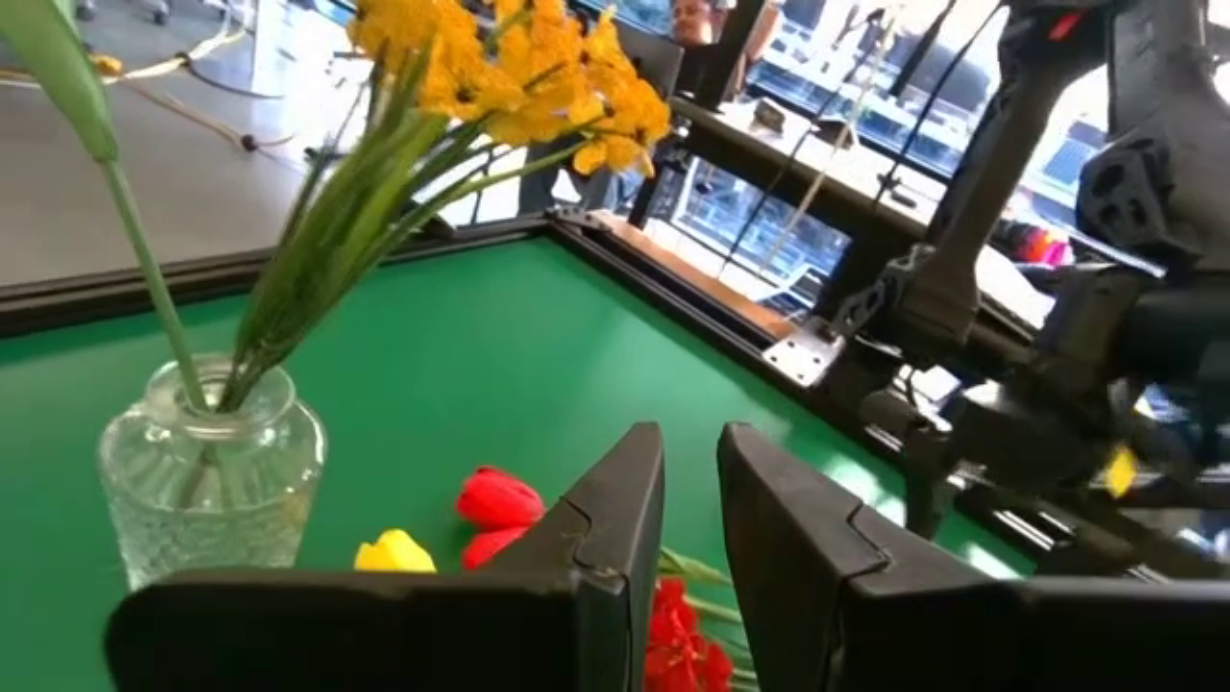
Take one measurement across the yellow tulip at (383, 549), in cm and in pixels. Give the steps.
Physical size ≈ 2.9 cm
Endpoints: (360, 549), (426, 551)
Apparent size = √((426 - 360)² + (551 - 549)²) = 66 px
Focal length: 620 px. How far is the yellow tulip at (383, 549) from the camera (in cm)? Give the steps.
Distance from the camera = focal length · physical size / apparent size = 620 · 2.9 / 66 = 27.2 cm
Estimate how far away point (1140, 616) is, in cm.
3.4
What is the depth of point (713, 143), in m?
0.990
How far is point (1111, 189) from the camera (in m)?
0.326
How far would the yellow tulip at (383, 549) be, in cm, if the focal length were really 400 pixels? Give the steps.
Distance from the camera = focal length · physical size / apparent size = 400 · 2.9 / 66 = 17.6 cm
